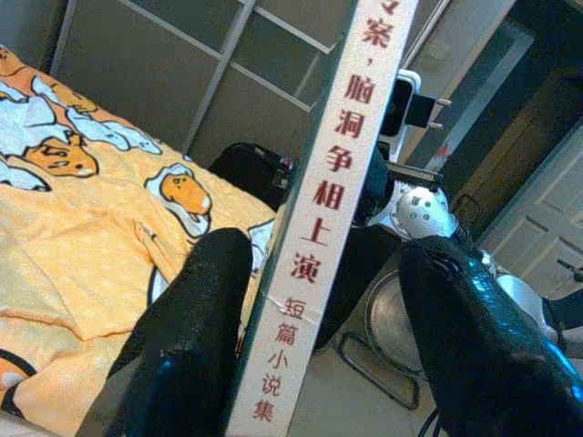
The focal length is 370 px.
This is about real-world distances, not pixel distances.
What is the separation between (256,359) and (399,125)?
0.25m

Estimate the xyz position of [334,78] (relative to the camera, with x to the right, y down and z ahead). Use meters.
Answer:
(0.007, -0.025, 0.065)

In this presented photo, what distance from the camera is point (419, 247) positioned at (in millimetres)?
91

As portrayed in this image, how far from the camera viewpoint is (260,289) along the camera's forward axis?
0.219 feet

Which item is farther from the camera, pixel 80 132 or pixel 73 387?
pixel 80 132

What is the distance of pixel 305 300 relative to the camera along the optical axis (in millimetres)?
64

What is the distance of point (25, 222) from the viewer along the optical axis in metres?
0.43

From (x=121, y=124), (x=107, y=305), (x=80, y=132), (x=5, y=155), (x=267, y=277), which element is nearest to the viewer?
(x=267, y=277)

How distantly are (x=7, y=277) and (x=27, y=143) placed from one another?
13.44 inches

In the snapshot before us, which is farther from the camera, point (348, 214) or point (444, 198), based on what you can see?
point (444, 198)

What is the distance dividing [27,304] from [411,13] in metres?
0.40

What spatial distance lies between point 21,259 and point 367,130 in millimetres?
443

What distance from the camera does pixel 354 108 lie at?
66 mm

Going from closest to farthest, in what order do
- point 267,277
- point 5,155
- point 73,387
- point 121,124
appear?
1. point 267,277
2. point 73,387
3. point 5,155
4. point 121,124

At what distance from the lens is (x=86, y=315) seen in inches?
14.89

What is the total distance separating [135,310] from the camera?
16.58 inches

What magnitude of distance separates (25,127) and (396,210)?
657 millimetres

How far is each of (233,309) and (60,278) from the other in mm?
406

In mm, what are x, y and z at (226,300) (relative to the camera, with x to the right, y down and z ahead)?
(-14, 16, 74)

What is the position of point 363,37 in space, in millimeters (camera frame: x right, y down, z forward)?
(12, -33, 65)

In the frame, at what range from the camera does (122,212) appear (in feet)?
1.87

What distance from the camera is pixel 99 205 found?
1.815ft

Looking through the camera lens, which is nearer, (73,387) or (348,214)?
(348,214)
